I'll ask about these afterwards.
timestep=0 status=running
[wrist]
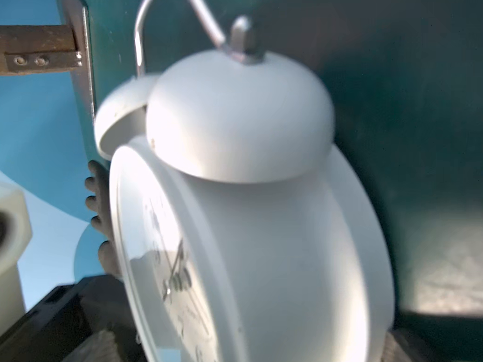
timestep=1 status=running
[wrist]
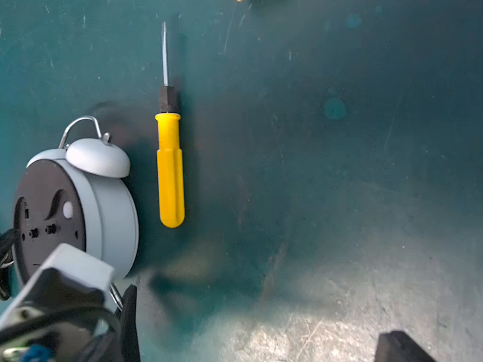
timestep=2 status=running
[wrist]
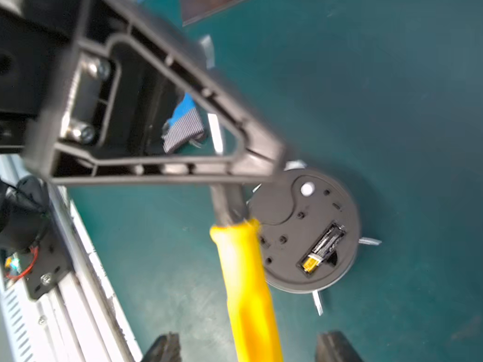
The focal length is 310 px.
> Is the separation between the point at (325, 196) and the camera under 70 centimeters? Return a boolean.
True
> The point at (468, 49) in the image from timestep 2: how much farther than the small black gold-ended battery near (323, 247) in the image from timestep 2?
8.2 centimeters
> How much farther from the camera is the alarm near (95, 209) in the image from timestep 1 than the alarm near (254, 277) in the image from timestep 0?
16.2 centimeters
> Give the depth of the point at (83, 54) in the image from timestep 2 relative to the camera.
10.6 centimeters
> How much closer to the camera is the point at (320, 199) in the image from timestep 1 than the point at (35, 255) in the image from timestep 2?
28.5 centimeters
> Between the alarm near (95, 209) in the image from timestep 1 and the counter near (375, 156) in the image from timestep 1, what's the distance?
19.6 centimeters
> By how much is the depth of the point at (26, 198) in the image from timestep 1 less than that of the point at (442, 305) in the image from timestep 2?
3.9 centimeters
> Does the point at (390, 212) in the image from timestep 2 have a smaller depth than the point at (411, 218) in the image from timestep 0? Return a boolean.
False
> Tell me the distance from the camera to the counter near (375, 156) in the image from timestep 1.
17.3 centimeters
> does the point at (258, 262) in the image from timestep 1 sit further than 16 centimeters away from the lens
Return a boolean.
True
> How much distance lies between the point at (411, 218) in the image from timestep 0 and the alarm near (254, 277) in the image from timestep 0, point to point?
4.5 centimeters
